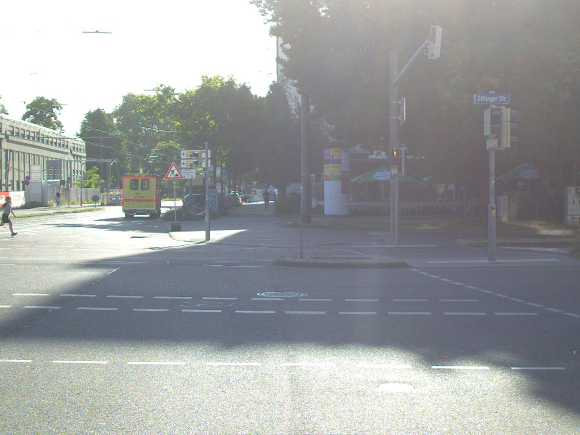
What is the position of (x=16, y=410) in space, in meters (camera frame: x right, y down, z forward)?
(-1.97, 1.38, 8.97)

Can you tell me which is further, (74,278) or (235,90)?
(235,90)

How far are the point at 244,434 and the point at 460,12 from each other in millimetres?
38630

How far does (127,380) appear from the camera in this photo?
10.4 m

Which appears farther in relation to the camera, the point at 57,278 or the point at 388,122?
the point at 388,122

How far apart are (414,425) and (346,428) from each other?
566mm

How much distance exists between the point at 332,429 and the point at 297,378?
7.42ft

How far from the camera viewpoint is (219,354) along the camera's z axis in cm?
1216

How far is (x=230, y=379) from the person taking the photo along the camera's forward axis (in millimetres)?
10596

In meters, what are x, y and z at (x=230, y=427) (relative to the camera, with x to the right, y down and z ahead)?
(-0.41, 1.43, 8.48)

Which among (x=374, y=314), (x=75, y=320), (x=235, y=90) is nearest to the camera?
(x=75, y=320)

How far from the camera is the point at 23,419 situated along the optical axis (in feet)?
28.2

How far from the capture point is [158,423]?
857 cm

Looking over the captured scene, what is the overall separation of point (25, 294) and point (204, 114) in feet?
194

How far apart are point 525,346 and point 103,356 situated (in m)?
4.52

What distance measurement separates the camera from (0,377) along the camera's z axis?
10.6m

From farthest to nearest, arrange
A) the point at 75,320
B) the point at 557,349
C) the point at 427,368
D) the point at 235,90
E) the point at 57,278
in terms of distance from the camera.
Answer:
the point at 235,90 → the point at 57,278 → the point at 75,320 → the point at 557,349 → the point at 427,368

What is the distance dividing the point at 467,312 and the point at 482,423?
313 inches

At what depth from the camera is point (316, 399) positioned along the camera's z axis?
9.61m

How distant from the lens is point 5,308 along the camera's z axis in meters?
16.3

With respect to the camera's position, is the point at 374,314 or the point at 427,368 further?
the point at 374,314

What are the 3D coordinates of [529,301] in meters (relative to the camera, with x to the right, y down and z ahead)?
(3.52, 1.22, 18.21)

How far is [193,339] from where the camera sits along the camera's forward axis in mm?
13422
